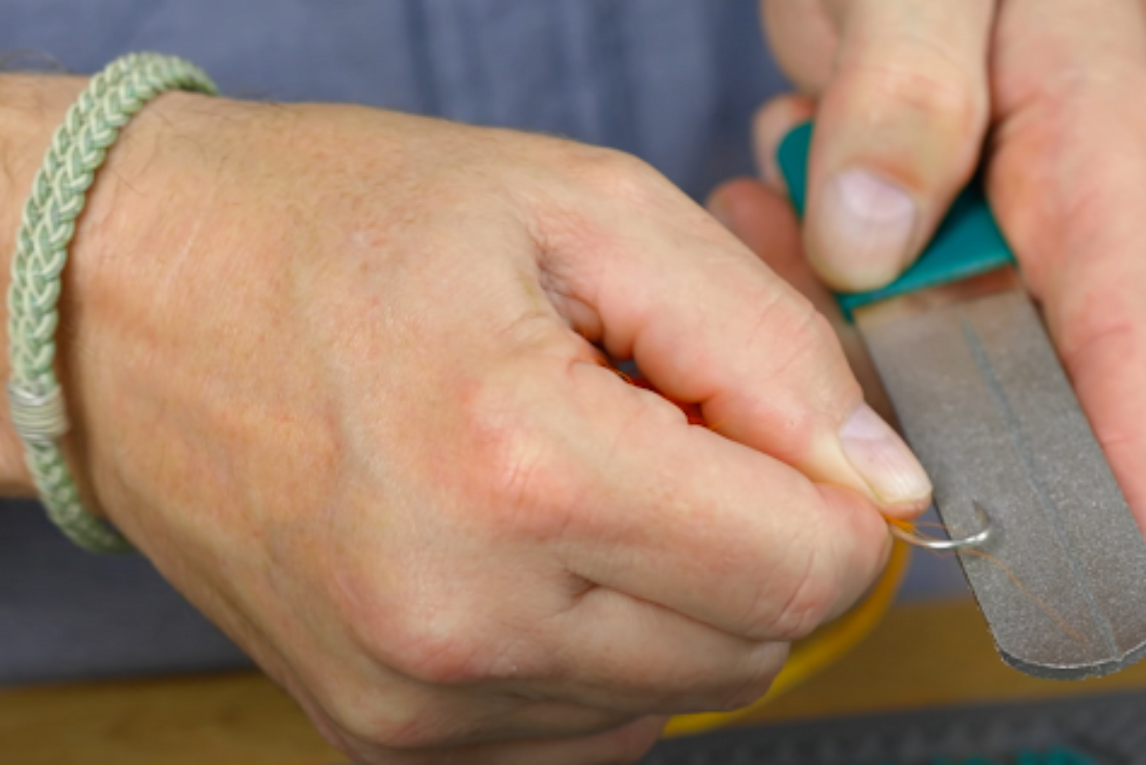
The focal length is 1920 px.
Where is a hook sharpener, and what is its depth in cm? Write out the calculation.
Position in the image: (1009, 450)
Edge pixels: (811, 126), (1111, 672)
Apparent size = √((1111 − 811)² + (672 − 126)²) = 623 px
Physical size ≈ 9.3 cm
Distance from the camera = focal length × physical size / apparent size = 1920 × 9.3 / 623 = 28.7 cm
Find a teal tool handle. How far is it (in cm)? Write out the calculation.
Position in the image: (942, 254)
Edge pixels: (778, 165), (1007, 264)
Apparent size = √((1007 − 778)² + (264 − 165)²) = 249 px
Physical size ≈ 4.2 cm
Distance from the camera = focal length × physical size / apparent size = 1920 × 4.2 / 249 = 32.4 cm
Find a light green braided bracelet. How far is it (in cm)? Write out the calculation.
Position in the image: (51, 261)
Edge pixels: (51, 517), (119, 59)
Apparent size = √((119 − 51)² + (517 − 59)²) = 463 px
Physical size ≈ 6.6 cm
Distance from the camera = focal length × physical size / apparent size = 1920 × 6.6 / 463 = 27.4 cm
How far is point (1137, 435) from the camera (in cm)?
29.4
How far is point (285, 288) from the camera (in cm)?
26.2
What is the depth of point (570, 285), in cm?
26.9
